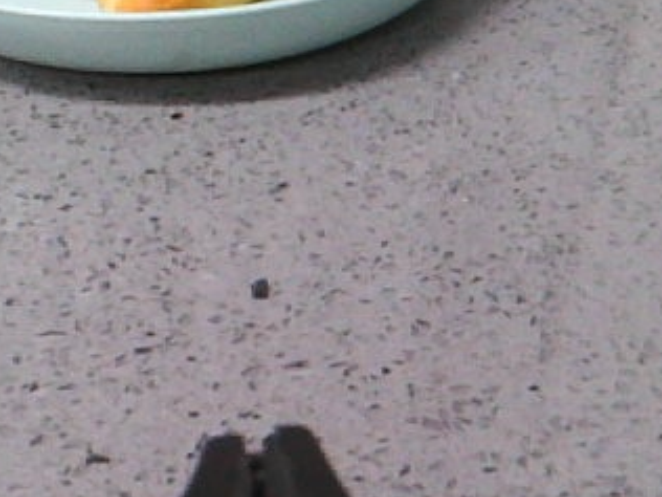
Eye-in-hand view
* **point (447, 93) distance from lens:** 26.5 cm
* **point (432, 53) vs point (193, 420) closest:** point (193, 420)
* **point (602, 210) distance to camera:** 22.7 cm
